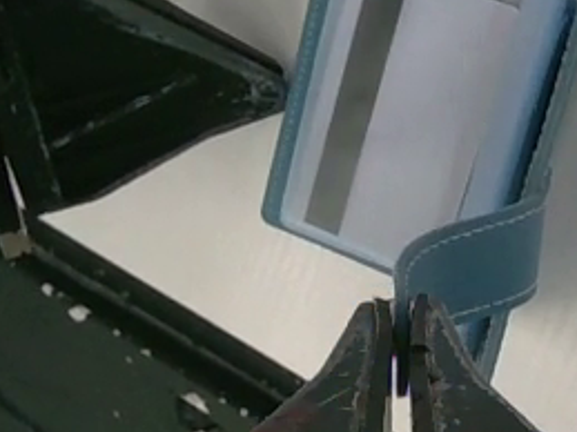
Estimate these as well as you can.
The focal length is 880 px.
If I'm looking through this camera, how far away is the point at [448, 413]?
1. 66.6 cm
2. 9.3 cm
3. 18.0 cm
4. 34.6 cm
2
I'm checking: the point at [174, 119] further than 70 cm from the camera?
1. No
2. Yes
1
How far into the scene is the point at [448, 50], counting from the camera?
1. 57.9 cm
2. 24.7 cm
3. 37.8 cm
2
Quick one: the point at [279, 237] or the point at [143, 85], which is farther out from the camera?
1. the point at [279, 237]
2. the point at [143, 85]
1
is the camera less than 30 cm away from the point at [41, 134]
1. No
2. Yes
2
